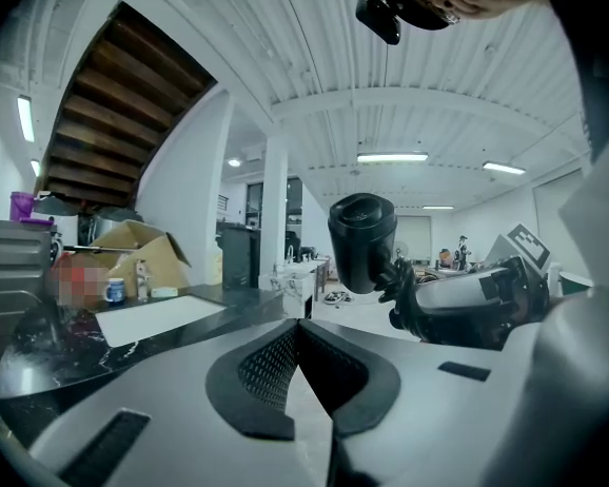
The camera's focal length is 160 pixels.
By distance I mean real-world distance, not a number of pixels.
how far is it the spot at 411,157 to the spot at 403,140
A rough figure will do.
approx. 0.4 m
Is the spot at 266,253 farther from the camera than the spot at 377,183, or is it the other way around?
the spot at 377,183
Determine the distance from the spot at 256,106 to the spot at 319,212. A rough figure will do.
approx. 3.5 m
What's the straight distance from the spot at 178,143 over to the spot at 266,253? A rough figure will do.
approx. 1.7 m
